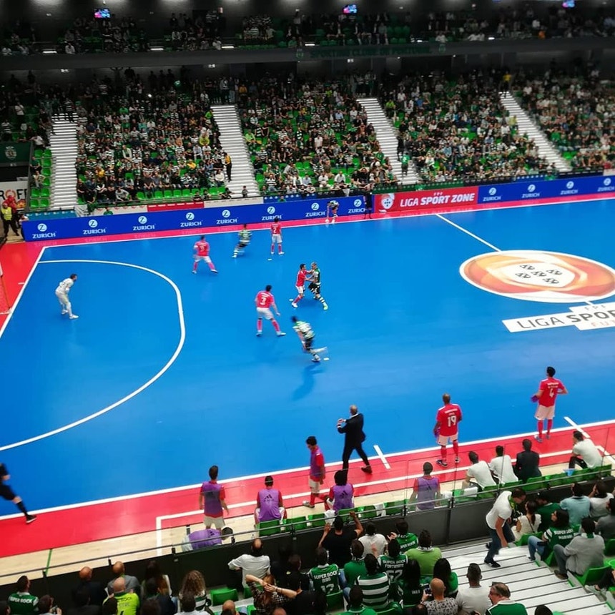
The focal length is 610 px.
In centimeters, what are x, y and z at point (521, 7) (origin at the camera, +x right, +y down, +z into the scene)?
(1691, -2368, 4831)

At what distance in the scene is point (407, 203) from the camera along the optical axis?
34406 millimetres

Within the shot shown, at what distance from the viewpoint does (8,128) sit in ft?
119

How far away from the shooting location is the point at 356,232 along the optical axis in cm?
3097

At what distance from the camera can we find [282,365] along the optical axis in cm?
1789

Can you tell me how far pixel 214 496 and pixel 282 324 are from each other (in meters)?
10.3

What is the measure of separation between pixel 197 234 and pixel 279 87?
17141 mm

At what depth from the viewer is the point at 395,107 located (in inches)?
1724

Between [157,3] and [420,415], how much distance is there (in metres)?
37.5

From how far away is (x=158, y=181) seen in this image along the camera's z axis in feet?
112

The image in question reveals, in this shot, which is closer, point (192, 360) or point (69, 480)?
point (69, 480)

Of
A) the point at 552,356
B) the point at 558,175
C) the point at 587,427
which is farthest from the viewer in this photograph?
the point at 558,175

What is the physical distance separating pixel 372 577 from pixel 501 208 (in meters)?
30.3

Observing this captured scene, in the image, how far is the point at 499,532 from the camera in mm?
9352

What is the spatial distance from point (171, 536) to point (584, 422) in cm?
1014

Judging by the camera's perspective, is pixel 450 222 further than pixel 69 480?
Yes

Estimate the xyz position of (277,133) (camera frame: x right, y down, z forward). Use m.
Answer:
(-1.98, -11.35, 39.91)

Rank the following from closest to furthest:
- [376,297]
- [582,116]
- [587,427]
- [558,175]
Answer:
1. [587,427]
2. [376,297]
3. [558,175]
4. [582,116]

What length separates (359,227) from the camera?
32062mm

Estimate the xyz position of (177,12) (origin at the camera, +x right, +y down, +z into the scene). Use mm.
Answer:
(-8980, -20409, 42344)

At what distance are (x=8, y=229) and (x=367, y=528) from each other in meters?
28.2

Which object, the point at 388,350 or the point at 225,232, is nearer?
the point at 388,350

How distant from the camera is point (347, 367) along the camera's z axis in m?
17.6
